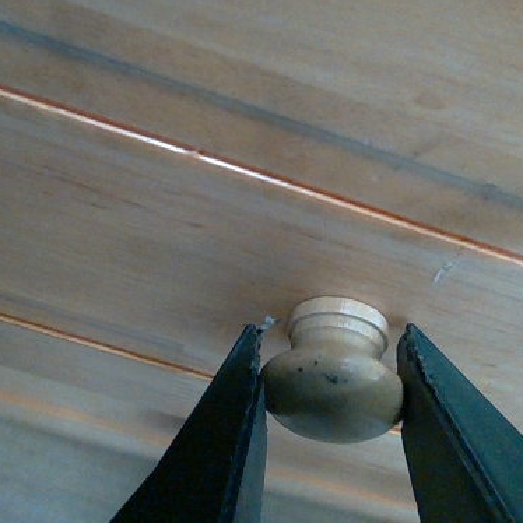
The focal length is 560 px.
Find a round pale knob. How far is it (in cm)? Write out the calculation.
Location: (332, 392)
Endpoints: (317, 298), (342, 442)
Span in pixels = sqrt((342 - 317)**2 + (442 - 298)**2) = 146 px
True span ~ 2.4 cm
Depth = focal length * true span / span in pixels = 560 * 2.4 / 146 = 9.2 cm
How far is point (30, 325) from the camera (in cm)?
12.7
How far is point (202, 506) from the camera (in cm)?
6.1
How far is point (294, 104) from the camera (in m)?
0.070
